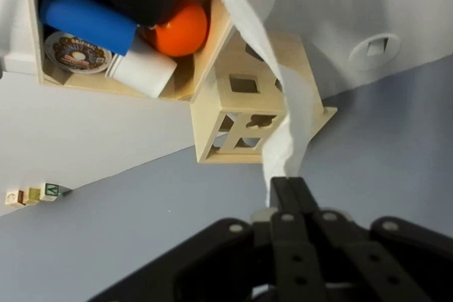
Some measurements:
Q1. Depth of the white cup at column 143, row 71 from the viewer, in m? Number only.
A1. 0.288

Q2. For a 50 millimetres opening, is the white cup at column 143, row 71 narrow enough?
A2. Yes

